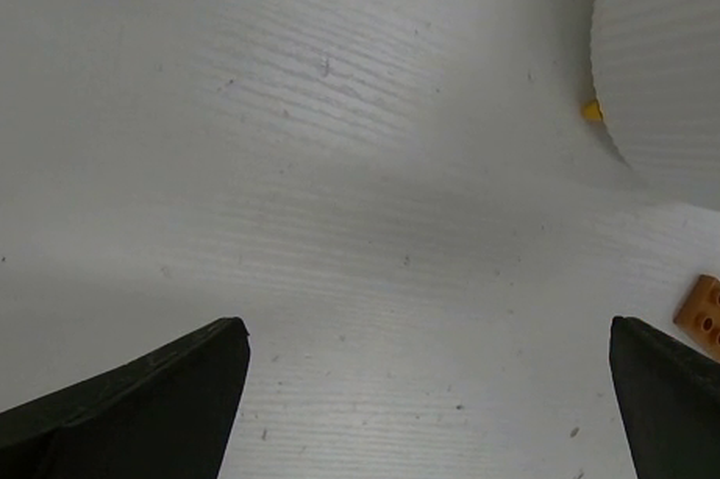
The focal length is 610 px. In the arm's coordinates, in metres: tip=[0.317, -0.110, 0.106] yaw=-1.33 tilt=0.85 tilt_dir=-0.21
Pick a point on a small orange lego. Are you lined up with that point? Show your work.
Small orange lego: at (712, 317)
Spot straight below the gripper: (321, 274)
Error right in the picture ≈ 0.208 m
Error up in the picture ≈ -0.038 m
Picture right, in the arm's axes = (cos(yaw), sin(yaw)) = (cos(-1.33), sin(-1.33)) = (0.238, -0.971)
Picture up, in the arm's axes = (-sin(yaw), cos(yaw)) = (0.971, 0.238)
Move = error right * picture right + error up * picture up = 0.208 * (0.238, -0.971) + (-0.038) * (0.971, 0.238) = (0.013, -0.211) m
Target = tip + move = (0.317, -0.110) + (0.013, -0.211) = (0.330, -0.321) m
Distance to move = sqrt(0.013^2 + (-0.211)^2) = 0.211 m
Lined up (within 0.02 m)? 0.211 >= 0.02, so no
